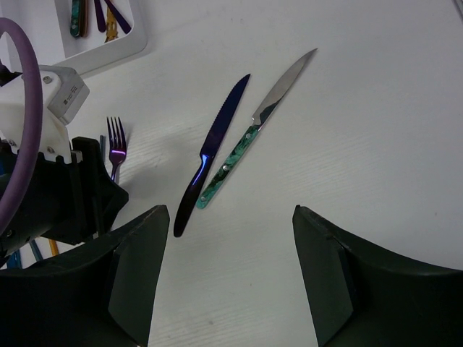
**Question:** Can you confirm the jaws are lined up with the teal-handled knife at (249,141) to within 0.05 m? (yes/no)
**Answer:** no

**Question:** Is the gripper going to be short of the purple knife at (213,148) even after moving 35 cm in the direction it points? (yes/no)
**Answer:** no

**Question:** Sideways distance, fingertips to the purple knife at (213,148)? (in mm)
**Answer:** 19 mm left

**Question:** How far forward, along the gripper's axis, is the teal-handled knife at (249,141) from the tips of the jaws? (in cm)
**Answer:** roughly 16.4 cm

